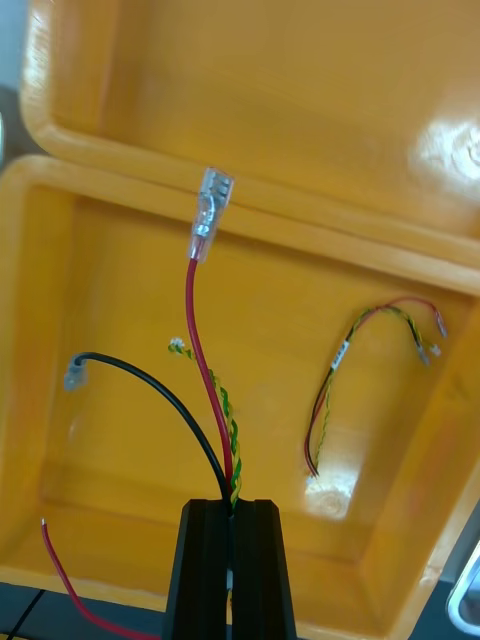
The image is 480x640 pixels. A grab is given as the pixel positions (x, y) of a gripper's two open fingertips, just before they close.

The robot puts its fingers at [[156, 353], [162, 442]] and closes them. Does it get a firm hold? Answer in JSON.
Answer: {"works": false, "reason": "slips"}

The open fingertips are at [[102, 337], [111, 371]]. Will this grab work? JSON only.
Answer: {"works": true}

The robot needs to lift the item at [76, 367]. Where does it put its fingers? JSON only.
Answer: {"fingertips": [[106, 317], [113, 388]]}

